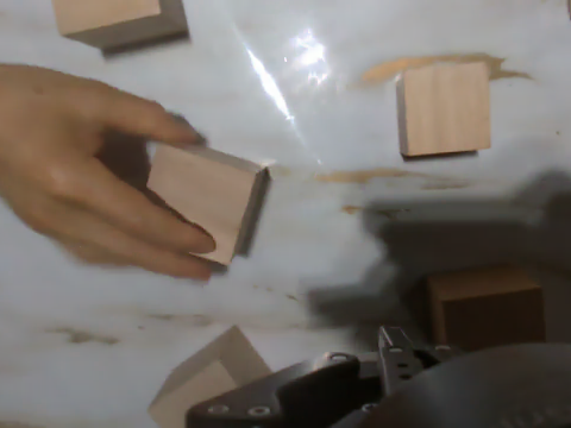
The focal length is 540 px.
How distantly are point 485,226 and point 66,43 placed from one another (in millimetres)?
312

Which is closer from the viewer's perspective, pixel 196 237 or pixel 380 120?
pixel 196 237

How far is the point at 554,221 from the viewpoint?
363 mm

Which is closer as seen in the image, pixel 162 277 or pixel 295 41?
pixel 295 41

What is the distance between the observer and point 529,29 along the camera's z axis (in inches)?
13.64

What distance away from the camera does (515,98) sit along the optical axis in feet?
1.159

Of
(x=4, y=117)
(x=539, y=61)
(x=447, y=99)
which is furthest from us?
(x=539, y=61)

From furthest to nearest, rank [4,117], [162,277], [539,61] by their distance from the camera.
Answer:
[162,277], [539,61], [4,117]

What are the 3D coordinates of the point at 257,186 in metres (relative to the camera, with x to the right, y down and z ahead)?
(-0.018, -0.018, 0.343)

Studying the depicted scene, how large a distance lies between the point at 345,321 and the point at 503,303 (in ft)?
0.377

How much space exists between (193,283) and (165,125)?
13.0cm

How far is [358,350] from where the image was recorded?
0.388 m

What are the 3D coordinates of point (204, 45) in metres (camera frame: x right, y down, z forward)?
(-0.055, -0.113, 0.365)

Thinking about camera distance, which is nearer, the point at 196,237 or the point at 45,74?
the point at 45,74

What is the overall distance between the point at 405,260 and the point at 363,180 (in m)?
0.064

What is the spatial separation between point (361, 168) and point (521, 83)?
0.389 ft

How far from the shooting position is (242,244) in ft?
1.256

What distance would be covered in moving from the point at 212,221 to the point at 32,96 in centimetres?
11.4

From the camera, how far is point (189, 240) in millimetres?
308

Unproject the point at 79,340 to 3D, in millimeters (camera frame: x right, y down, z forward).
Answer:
(-152, 93, 404)

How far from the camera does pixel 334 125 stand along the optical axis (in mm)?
365

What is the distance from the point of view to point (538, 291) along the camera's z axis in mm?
309

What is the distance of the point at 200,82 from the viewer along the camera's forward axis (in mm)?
368
